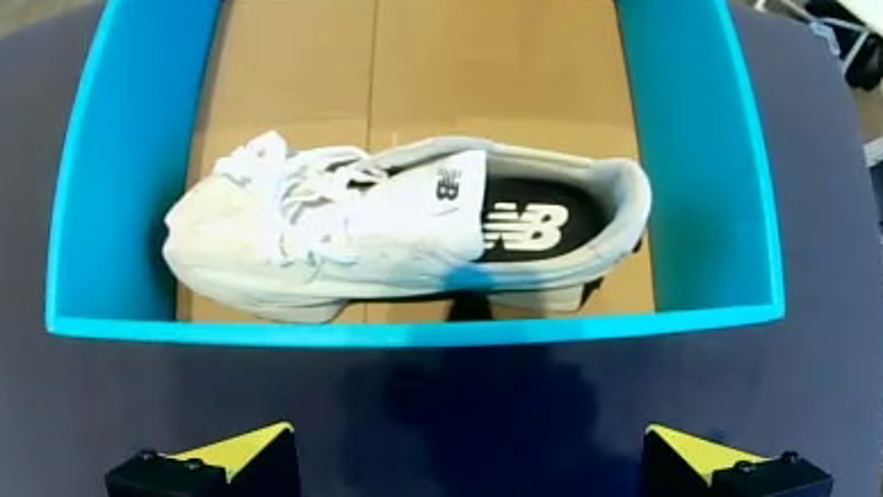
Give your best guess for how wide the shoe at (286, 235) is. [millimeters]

Roughly 76 mm.

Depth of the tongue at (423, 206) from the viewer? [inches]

About 8.5 in from the camera.

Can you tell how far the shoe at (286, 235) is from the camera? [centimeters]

23.4 cm or so.

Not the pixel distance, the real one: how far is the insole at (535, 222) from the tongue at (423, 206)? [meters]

Straight line: 0.093 m.

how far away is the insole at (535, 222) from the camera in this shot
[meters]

The insole at (535, 222) sits about 0.288 m away.

